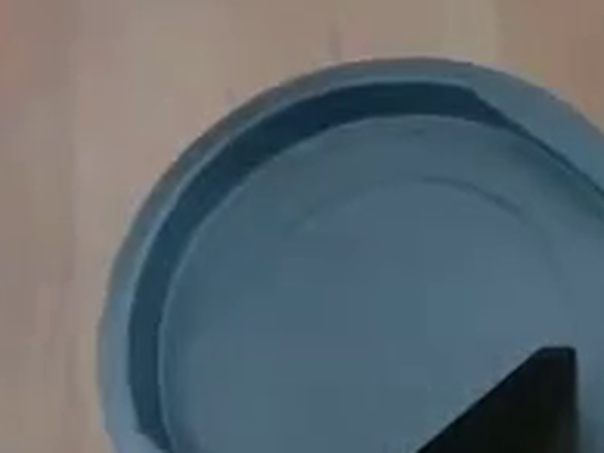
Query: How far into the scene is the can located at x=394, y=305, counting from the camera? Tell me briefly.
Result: Maybe 121 mm.
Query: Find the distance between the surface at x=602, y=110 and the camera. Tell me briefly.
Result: Looks like 207 mm.
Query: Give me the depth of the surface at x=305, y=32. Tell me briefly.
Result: Roughly 233 mm.
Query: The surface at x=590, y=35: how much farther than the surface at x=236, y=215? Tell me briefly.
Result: by 88 mm
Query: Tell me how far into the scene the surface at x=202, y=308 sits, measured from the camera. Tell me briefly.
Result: The camera is 125 mm from the surface at x=202, y=308.
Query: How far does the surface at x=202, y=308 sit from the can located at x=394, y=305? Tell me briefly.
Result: roughly 22 mm
